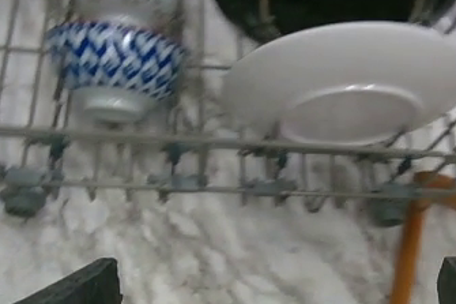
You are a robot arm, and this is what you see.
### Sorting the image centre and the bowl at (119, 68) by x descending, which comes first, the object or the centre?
The centre.

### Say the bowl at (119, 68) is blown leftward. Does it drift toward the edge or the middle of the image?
The edge.

